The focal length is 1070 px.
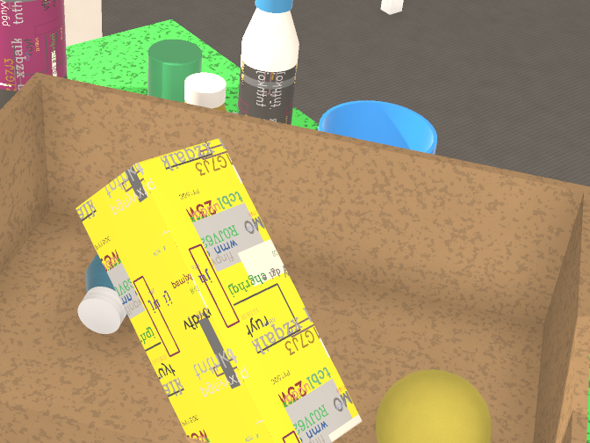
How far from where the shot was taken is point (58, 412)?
511mm

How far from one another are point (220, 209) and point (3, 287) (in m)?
0.228

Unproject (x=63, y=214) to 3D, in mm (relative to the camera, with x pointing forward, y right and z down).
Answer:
(828, -180, -5)

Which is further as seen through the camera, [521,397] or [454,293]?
[454,293]

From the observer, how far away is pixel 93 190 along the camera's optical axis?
807mm

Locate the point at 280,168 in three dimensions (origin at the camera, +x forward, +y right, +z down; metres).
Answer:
(0.754, -0.010, -0.038)

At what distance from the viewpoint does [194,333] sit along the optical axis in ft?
1.917

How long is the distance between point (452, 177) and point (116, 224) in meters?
0.243

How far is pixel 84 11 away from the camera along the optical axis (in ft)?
4.107

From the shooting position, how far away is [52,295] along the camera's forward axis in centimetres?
75.2

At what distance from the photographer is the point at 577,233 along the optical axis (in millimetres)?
691

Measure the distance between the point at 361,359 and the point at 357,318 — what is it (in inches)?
1.65

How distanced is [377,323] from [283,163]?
0.432 feet

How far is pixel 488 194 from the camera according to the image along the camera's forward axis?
0.725 metres

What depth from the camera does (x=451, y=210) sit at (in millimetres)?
739
